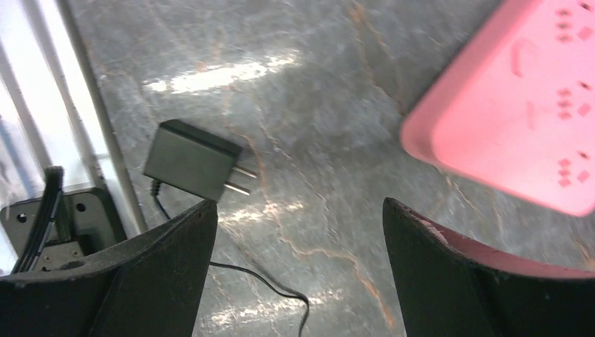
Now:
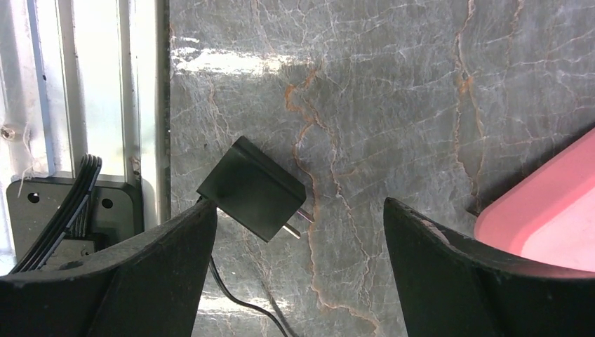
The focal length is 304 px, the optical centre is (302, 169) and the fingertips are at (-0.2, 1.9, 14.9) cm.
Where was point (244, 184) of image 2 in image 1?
[179, 157]
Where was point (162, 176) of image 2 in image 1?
[123, 174]
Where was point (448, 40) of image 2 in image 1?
out of view
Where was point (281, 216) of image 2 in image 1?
[221, 176]
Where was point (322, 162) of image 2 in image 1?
[252, 123]
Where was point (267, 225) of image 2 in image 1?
[212, 188]
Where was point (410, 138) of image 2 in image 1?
[323, 78]
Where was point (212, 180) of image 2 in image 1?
[152, 161]
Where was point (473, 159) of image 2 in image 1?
[390, 80]
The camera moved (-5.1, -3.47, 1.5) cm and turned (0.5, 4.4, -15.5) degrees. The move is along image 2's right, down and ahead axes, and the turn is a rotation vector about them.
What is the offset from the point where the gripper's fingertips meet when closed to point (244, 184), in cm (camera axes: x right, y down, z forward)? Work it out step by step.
Match in image 1: (179, 157)
Lens distortion: small
Without the rotation = (179, 157) rotated by (-0.5, -4.4, 15.5) degrees = (159, 123)
Disparity in x = 159 − 244 = -85 px
Pixels from centre = 159 − 302 = -143 px
Depth = (focal length × move right − pixels from centre × move ahead) ÷ disparity = (304 × (-5.1) − (-143) × 1.5) ÷ (-85) = (-1550.4 − (-214.5)) ÷ (-85) = -1335.9 ÷ (-85) = 15.7 cm
Right of the camera = (x − centre x) × depth ÷ focal length = (244 − 302) × 15.7 ÷ 304 = -3.0 cm
Down from the camera = (y − centre y) × depth ÷ focal length = (184 − 169) × 15.7 ÷ 304 = 0.8 cm
From the fingertips = (right, down, depth) − fingertips = (-3.0, 0.8, 15.7) − (-0.2, 1.9, 14.9) = (-2.8, -1.1, 0.8) cm
If I closed now, would that point be between the fingertips? maybe
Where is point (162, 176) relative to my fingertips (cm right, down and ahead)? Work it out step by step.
Match in image 1: (123, 174)
Lens distortion: small
Without the rotation = (123, 174) rotated by (-0.5, -4.4, 15.5) degrees = (96, 123)
Disparity in x = 96 − 162 = -66 px
Pixels from centre = 96 − 302 = -206 px
Depth = (focal length × move right − pixels from centre × move ahead) ÷ disparity = (304 × (-5.1) − (-206) × 1.5) ÷ (-66) = (-1550.4 − (-309)) ÷ (-66) = -1241.4 ÷ (-66) = 18.8 cm
Right of the camera = (x − centre x) × depth ÷ focal length = (162 − 302) × 18.8 ÷ 304 = -8.7 cm
Down from the camera = (y − centre y) × depth ÷ focal length = (176 − 169) × 18.8 ÷ 304 = 0.4 cm
From the fingertips = (right, down, depth) − fingertips = (-8.7, 0.4, 18.8) − (-0.2, 1.9, 14.9) = (-8.5, -1.5, 3.9) cm
If I closed now, would that point be between the fingertips? no
